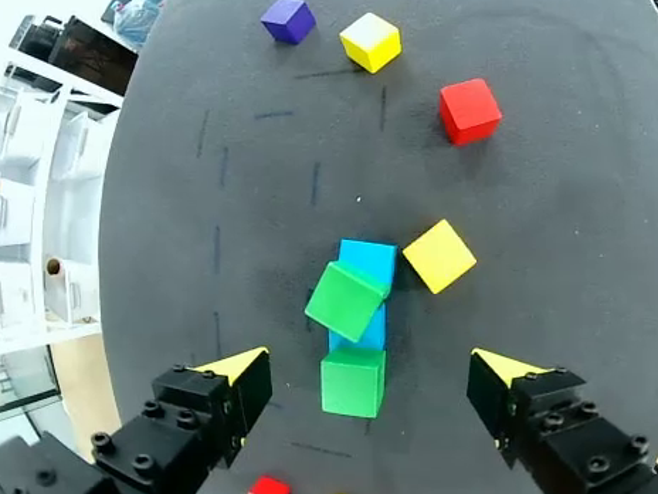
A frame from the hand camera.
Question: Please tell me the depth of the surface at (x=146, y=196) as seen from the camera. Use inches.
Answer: 10.5 inches

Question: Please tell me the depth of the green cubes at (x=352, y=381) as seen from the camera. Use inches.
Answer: 5.5 inches

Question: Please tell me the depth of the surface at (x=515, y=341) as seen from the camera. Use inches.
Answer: 6.5 inches

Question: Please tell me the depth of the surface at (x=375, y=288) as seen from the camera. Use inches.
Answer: 5.4 inches

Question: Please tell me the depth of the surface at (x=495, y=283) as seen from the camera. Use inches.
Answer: 6.7 inches

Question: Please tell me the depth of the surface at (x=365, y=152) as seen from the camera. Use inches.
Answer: 7.8 inches

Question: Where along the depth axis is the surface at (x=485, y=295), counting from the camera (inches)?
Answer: 6.8 inches

